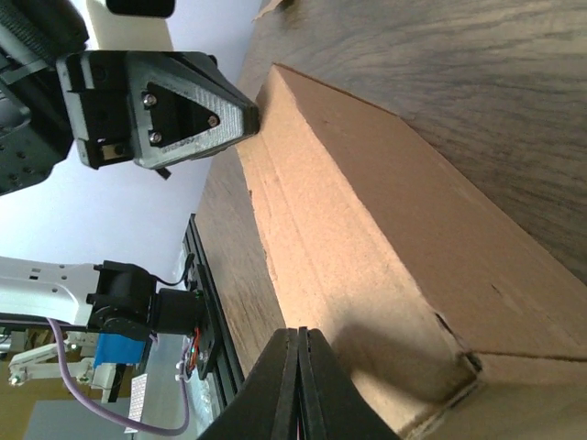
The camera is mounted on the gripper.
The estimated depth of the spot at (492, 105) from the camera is 17.3 centimeters.
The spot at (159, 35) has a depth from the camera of 22.3 centimeters.
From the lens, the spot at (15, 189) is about 30.2 centimeters away.
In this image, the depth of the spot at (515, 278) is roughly 10.9 centimeters.
